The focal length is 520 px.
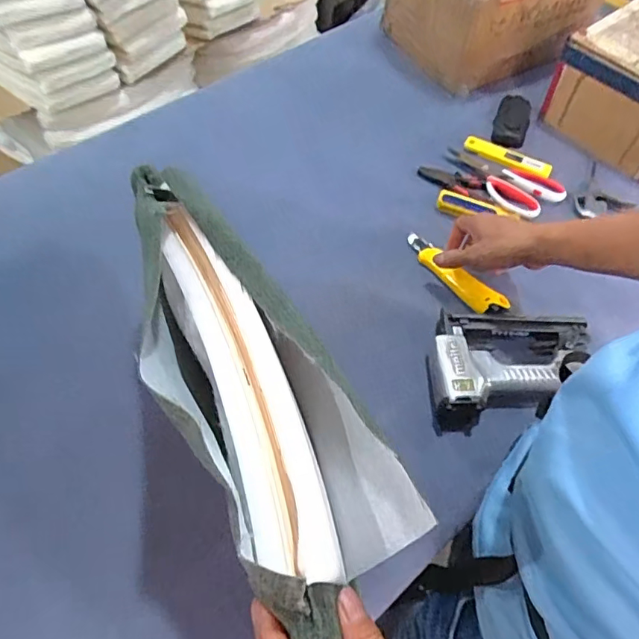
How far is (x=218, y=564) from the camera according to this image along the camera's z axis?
464mm

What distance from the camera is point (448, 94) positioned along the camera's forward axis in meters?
0.881

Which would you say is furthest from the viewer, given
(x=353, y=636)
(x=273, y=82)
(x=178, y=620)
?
(x=273, y=82)

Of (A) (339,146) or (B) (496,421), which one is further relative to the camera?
(A) (339,146)

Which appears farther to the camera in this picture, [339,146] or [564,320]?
[339,146]

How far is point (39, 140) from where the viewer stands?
1361mm

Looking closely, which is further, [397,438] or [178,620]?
[397,438]

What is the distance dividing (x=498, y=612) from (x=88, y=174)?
772mm

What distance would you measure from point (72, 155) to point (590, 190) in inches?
29.98

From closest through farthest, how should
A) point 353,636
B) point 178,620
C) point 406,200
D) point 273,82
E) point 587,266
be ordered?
point 353,636 → point 178,620 → point 587,266 → point 406,200 → point 273,82

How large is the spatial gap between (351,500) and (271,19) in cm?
153.9

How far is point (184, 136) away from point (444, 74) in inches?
17.10

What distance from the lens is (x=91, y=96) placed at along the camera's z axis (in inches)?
49.76

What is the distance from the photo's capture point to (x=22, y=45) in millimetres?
1127

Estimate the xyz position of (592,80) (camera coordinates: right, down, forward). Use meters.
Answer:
(0.389, -0.339, 0.748)

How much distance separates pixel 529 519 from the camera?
14.77 inches

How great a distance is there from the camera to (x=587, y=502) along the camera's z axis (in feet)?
0.961

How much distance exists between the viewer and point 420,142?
0.808m

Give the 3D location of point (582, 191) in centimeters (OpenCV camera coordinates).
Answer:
(38.5, -18.6, 75.9)

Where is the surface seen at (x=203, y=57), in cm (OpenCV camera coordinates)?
(-30.8, -69.6, 142.8)

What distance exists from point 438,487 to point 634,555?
0.912 ft

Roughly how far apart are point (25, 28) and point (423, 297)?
3.279 ft

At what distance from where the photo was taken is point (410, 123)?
2.716 feet
